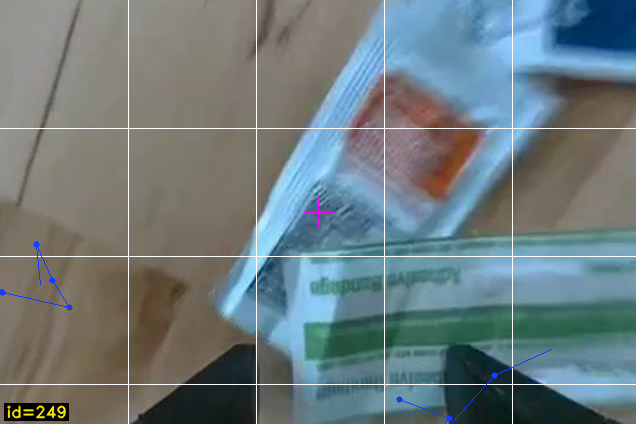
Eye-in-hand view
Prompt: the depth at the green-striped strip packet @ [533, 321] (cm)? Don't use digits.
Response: Twelve centimetres

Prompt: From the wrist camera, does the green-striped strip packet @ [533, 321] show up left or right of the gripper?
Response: Right

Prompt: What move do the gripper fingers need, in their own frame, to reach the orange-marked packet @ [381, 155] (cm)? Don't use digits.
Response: Right by zero centimetres, then up by four centimetres, then forward by two centimetres

